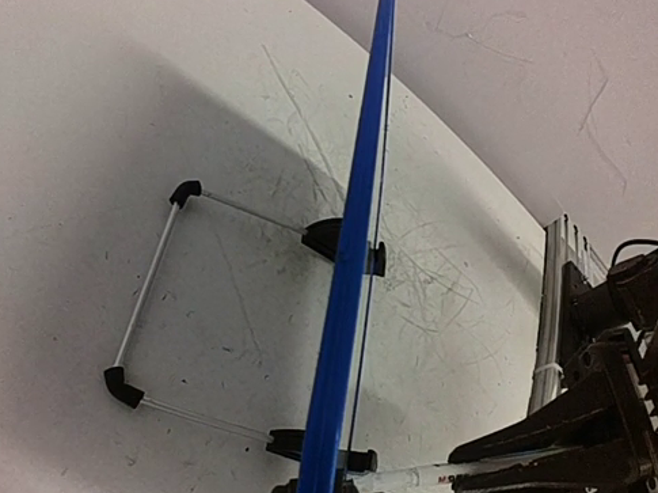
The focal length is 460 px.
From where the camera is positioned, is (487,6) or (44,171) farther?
(487,6)

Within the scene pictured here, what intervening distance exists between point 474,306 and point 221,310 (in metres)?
0.266

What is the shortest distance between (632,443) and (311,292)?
0.775 feet

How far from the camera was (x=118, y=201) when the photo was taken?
11.17 inches

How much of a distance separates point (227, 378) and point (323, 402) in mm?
206

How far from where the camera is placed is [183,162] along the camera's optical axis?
0.331 metres

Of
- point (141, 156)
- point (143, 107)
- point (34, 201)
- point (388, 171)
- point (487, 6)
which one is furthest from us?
point (487, 6)

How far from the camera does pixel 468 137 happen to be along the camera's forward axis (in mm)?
654

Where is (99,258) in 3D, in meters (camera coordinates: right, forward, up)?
(-0.139, 0.257, -0.007)

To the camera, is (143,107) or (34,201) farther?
(143,107)

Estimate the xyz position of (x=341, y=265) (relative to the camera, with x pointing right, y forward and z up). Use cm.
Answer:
(0.2, 9.3, -0.4)

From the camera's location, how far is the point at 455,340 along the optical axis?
15.92 inches

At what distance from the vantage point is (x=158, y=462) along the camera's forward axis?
0.217 metres

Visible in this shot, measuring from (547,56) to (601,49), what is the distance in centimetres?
7.7

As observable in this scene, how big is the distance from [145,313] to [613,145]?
2.057 ft

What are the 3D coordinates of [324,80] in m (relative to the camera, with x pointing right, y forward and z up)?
(-0.004, 0.504, 0.189)

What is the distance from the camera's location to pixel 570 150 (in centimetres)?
59.5

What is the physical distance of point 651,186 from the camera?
0.569 m

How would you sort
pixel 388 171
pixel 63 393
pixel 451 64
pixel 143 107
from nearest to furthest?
1. pixel 63 393
2. pixel 143 107
3. pixel 388 171
4. pixel 451 64

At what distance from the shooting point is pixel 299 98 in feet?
1.499

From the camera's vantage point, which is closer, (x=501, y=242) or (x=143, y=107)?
(x=143, y=107)

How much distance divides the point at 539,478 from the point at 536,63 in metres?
0.550

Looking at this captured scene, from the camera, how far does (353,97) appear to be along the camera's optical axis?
1.707 ft
